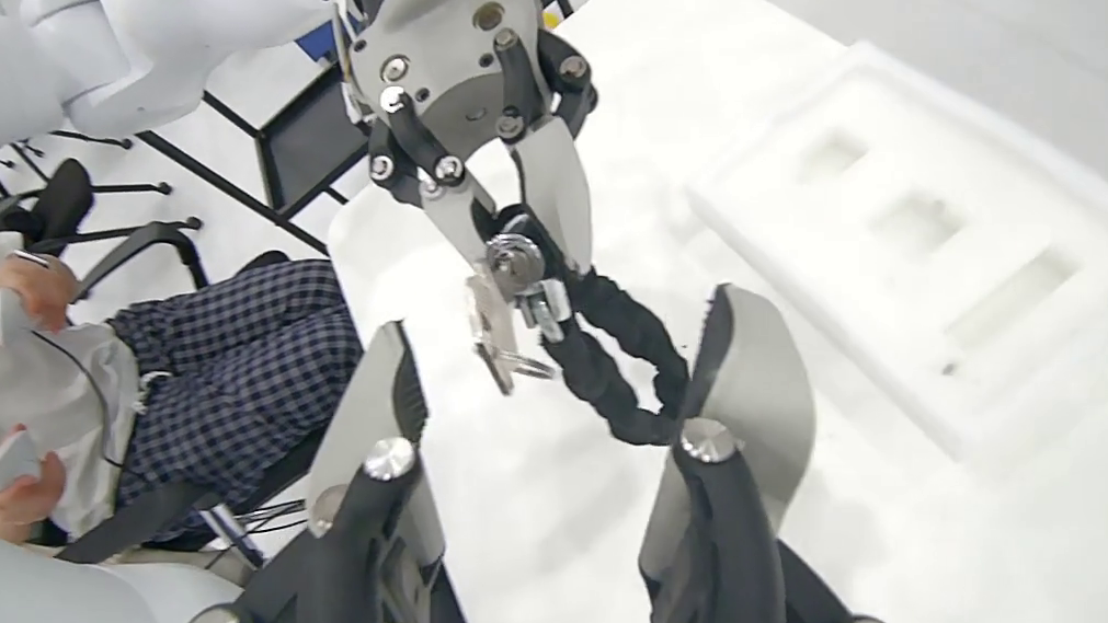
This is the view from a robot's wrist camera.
Q1. Please, the length of the white foam tray? (in millimetres) Answer in JSON.
A1. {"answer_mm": 300}

Q2. Planning a pinch grasp: is the white foam tray narrower than the 410 mm finger gap? Answer in JSON.
A2. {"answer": true}

